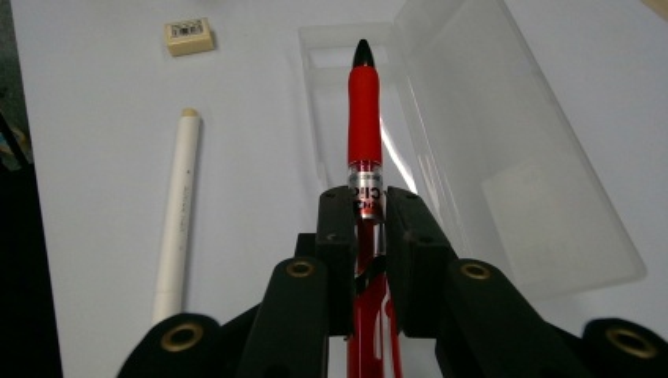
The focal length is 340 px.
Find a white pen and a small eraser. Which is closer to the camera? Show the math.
White pen: at (167, 303), depth ≈ 17.5 cm
Small eraser: at (188, 38), depth ≈ 25.1 cm
Compare the depths: 17.5 < 25.1
Closer: white pen
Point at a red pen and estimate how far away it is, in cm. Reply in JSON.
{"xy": [374, 363], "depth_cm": 8.4}
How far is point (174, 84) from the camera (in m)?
0.248
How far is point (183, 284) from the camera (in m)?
0.189
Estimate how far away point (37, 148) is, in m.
0.221
